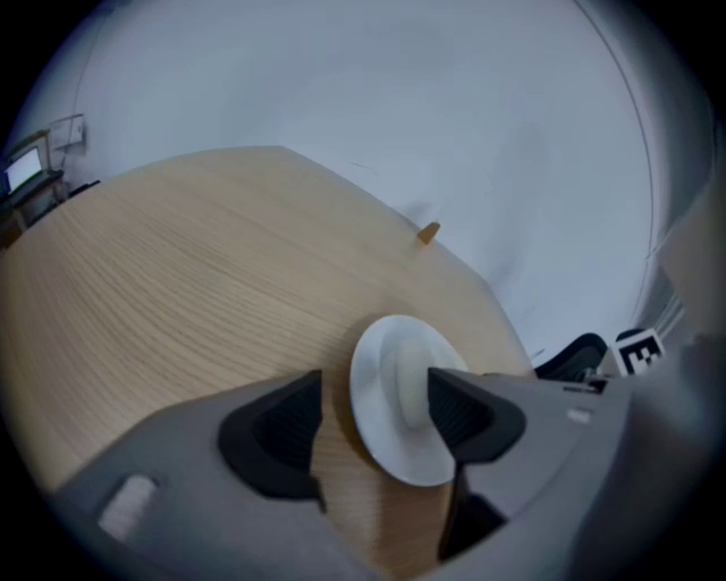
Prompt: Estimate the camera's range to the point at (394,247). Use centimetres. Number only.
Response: 33.0

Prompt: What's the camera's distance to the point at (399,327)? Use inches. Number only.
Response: 5.2

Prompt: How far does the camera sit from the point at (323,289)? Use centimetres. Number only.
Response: 17.4

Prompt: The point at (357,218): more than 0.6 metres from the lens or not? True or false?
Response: False

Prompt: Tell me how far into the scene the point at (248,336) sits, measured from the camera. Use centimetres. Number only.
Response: 10.8

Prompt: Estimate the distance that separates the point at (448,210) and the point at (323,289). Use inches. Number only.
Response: 21.4

